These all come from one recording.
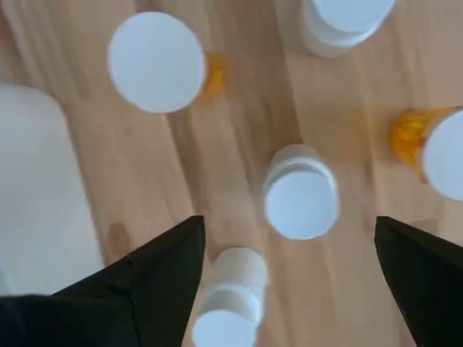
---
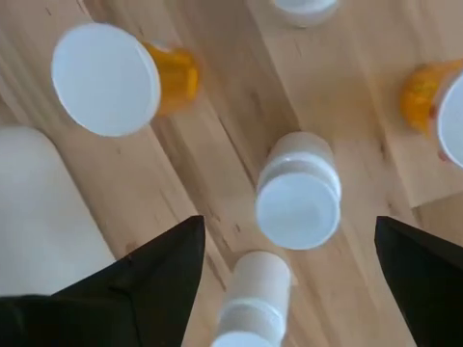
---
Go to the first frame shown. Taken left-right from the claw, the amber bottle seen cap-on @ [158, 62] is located 6.0 centimeters to the left.
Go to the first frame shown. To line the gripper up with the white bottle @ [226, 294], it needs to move 3.3 centimeters to the left.
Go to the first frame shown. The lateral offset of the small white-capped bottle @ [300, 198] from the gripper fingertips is 0.7 centimeters to the right.
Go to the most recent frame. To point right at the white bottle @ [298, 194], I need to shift 0.4 centimeters to the right and 0.3 centimeters up.
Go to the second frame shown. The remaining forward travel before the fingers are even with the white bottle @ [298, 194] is 2.1 centimeters.
